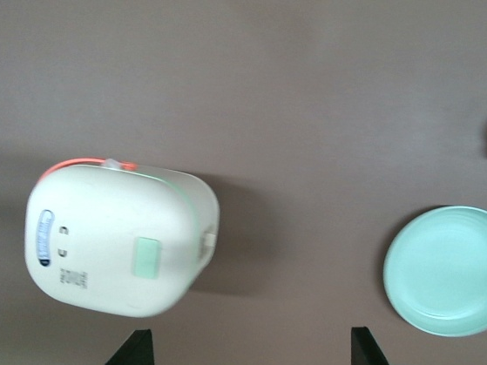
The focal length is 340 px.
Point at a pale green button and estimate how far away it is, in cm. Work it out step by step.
Location: (147, 248)
Edges: (134, 256), (159, 259)
Size in pixels = √((159 - 134)² + (259 - 256)²) = 25 px
Real size ≈ 2.7 cm
Depth = focal length · real size / size in pixels = 340 · 2.7 / 25 = 36.7 cm
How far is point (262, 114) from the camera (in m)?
0.500
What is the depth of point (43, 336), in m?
0.586
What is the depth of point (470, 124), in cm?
47.9
